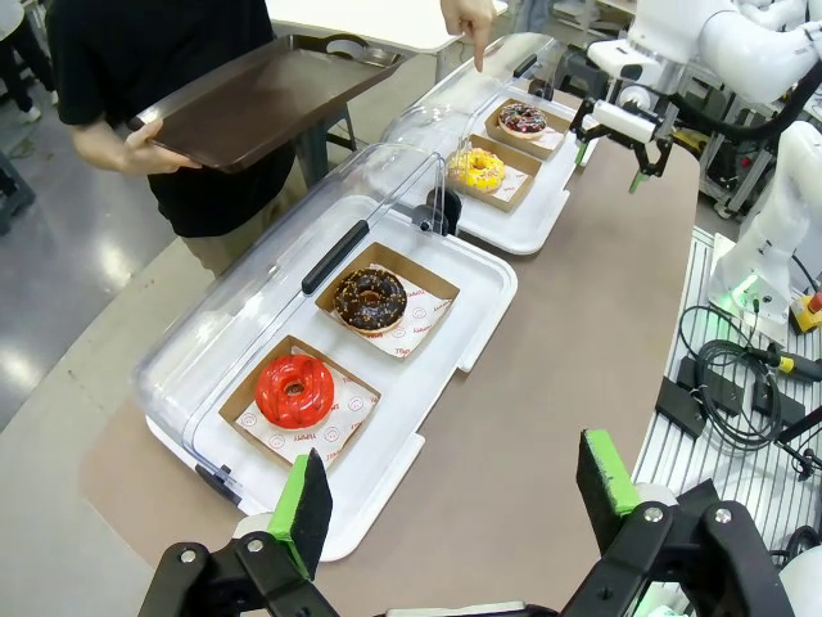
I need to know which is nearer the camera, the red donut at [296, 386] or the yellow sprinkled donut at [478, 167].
Of the red donut at [296, 386] and the yellow sprinkled donut at [478, 167], the shallower in depth is the red donut.
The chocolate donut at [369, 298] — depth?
The range from the camera to the chocolate donut at [369, 298] is 59.5 cm.
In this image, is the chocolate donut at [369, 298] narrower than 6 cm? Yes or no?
No
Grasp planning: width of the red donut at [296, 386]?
From the image, the width of the red donut at [296, 386] is estimated at 8.9 cm.
